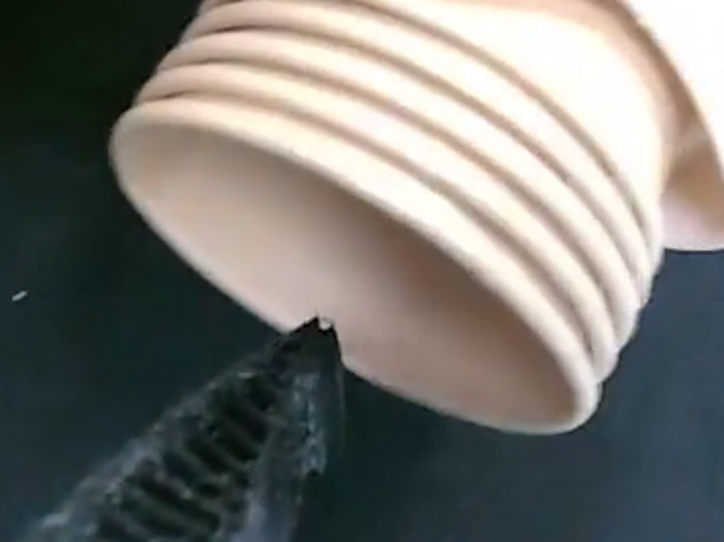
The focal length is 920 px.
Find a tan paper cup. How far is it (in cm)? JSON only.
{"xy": [288, 212], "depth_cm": 14.7}
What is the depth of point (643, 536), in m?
0.237
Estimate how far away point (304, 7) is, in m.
0.107
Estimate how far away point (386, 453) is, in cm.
18.8
